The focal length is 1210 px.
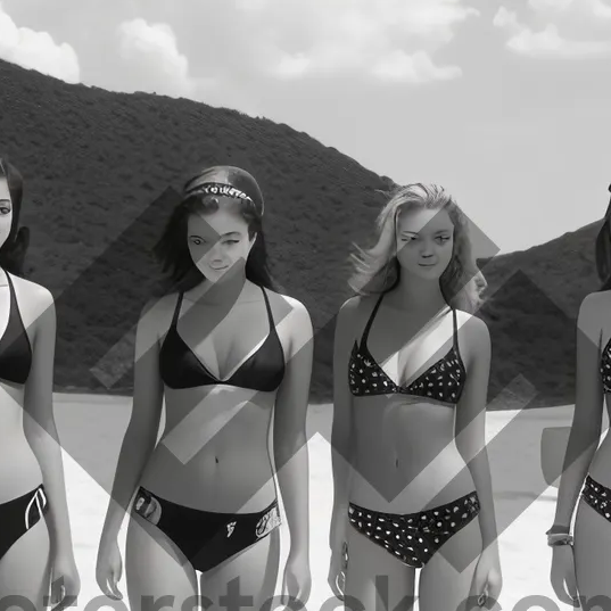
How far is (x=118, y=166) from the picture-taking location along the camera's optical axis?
61835mm

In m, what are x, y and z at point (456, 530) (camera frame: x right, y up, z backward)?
(0.45, -0.67, -3.54)

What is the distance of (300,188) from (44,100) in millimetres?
16160

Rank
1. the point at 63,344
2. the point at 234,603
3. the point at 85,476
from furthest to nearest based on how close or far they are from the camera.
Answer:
the point at 63,344 → the point at 85,476 → the point at 234,603

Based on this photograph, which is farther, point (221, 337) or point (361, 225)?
point (361, 225)

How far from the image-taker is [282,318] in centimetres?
356

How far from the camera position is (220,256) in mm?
3511

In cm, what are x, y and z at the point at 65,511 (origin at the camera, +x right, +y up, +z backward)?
(-69, -59, -344)

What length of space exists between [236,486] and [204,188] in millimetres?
870

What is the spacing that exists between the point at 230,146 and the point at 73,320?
66.3 feet

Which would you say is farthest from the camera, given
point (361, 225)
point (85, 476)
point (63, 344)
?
point (361, 225)

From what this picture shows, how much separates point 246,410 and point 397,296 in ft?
2.01

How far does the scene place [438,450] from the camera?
3579 millimetres

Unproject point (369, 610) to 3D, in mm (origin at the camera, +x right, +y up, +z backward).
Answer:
(191, -914, -3562)

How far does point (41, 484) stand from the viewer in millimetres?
3433

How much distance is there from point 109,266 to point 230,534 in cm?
4854

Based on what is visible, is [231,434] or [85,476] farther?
[85,476]

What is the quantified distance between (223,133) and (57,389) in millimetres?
36491

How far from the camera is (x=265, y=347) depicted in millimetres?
3494

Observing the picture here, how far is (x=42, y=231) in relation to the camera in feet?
183

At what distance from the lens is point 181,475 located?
3.44 meters

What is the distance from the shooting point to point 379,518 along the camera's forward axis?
355 centimetres
